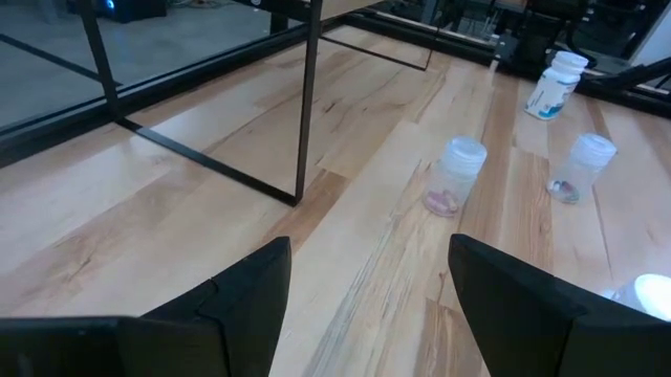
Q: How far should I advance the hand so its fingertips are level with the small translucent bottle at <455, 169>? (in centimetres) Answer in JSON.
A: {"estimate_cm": 15.7}
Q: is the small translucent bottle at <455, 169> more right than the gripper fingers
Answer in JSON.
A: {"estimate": true}
